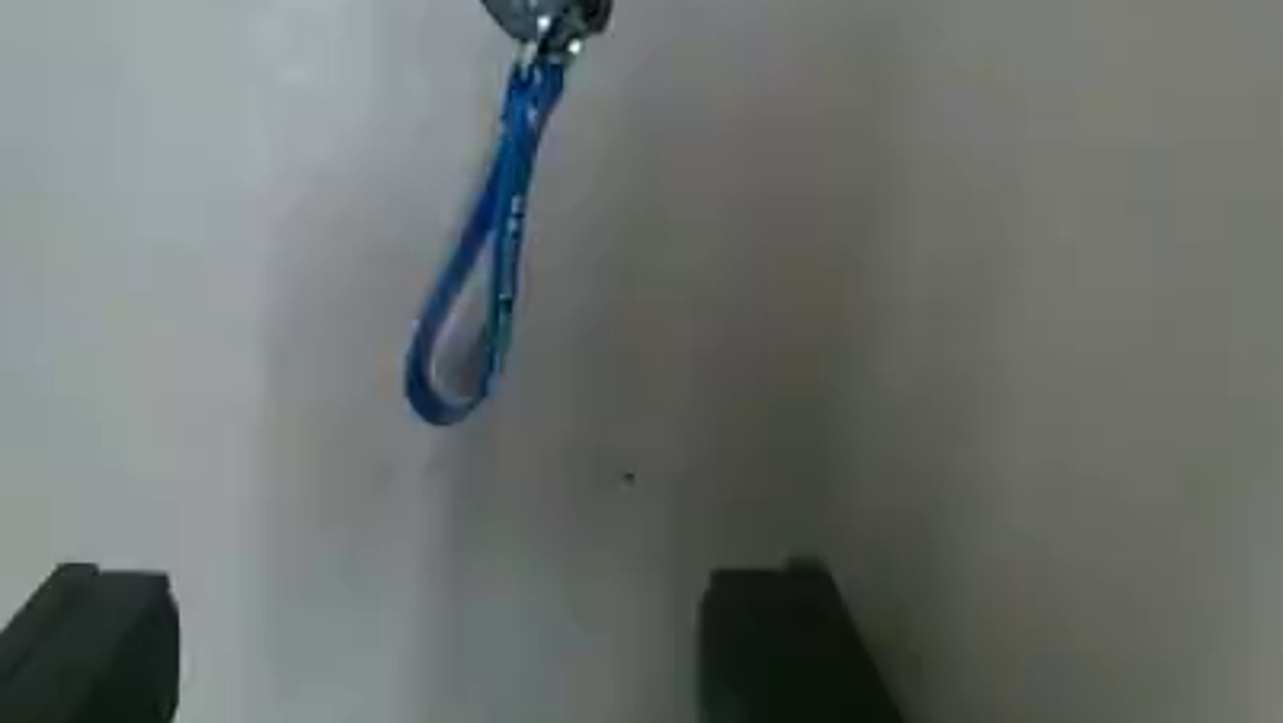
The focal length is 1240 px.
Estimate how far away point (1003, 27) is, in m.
0.32
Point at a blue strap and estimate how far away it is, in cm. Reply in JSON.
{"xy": [535, 81], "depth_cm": 31.5}
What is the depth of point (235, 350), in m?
0.33
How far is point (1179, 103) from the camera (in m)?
0.33
